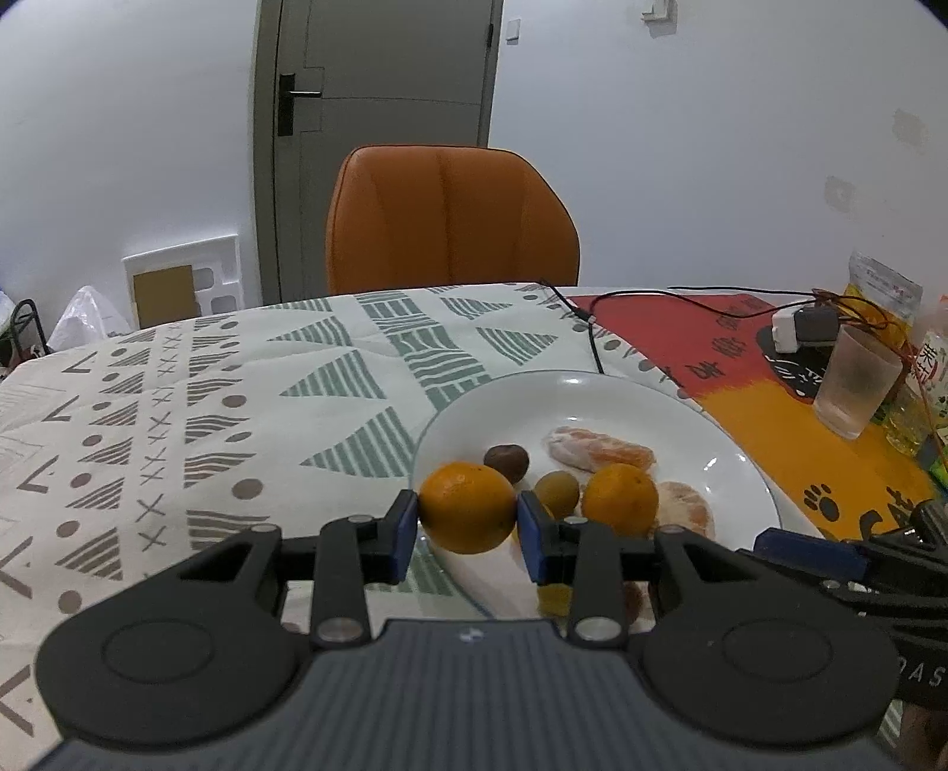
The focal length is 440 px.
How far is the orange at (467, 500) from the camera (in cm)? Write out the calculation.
Real size ~ 3.1 cm
Edge pixels: (467, 462), (467, 553)
Apparent size = 553 - 462 = 91 px
Depth = focal length * real size / apparent size = 440 * 3.1 / 91 = 15.0 cm
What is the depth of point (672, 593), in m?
0.073
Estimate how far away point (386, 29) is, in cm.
112.7
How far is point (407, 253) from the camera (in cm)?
68.4
